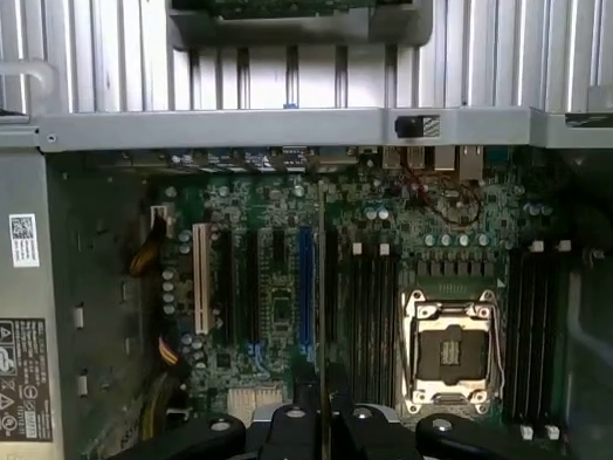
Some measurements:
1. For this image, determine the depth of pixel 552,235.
Roughly 14.4 inches.
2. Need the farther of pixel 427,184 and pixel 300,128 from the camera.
Pixel 427,184.
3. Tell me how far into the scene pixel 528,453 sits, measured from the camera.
Roughly 3.6 inches.
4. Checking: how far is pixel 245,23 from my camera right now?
Roughly 14.3 inches.
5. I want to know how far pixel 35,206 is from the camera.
Roughly 8.3 inches.
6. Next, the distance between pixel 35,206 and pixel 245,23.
Roughly 9.0 inches.
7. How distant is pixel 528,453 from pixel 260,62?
Roughly 13.4 inches.
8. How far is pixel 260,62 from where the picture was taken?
Roughly 14.6 inches.
